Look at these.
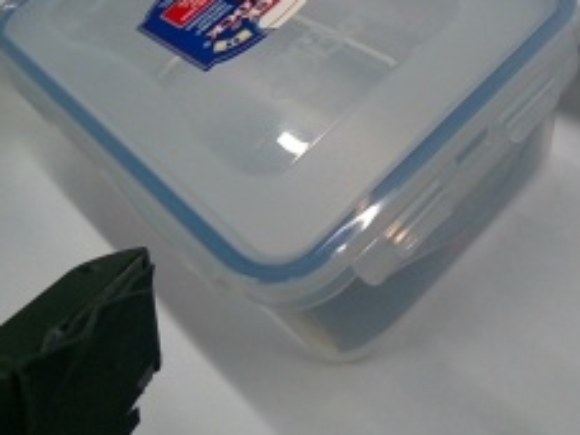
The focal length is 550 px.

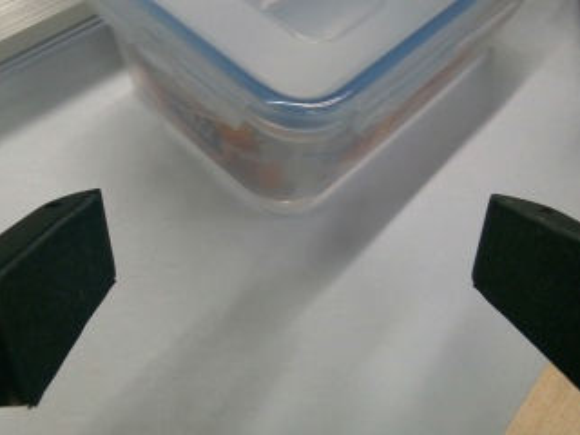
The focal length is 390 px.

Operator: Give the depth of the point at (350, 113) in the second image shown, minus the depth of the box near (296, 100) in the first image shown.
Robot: -1.5 inches
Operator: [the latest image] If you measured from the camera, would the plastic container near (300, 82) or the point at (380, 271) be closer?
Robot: The plastic container near (300, 82)
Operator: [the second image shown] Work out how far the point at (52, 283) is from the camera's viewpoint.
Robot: About 2.7 inches
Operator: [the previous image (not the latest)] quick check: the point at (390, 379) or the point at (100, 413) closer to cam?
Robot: The point at (100, 413)
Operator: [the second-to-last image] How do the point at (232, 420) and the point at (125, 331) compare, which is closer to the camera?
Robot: The point at (125, 331)
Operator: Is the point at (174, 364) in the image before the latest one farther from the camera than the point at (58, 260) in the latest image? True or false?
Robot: True
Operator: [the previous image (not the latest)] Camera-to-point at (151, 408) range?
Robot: About 7.6 inches
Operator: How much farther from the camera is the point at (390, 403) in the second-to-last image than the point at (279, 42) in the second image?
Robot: 1.9 inches
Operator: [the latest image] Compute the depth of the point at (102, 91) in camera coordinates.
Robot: About 7.5 inches
